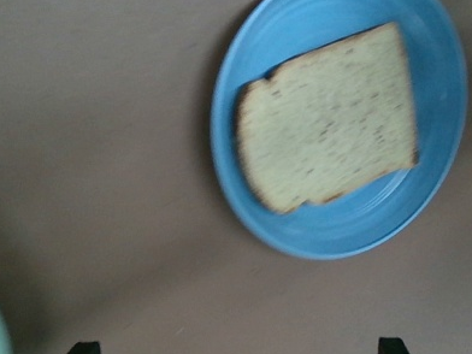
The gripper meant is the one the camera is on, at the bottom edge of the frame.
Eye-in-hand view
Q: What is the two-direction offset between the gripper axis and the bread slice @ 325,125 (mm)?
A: Right 45 millimetres, then up 81 millimetres
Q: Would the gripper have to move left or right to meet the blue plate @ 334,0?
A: Right
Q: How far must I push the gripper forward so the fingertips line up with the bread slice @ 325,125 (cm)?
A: Roughly 15.4 centimetres
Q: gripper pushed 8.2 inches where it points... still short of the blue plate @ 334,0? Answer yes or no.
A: No
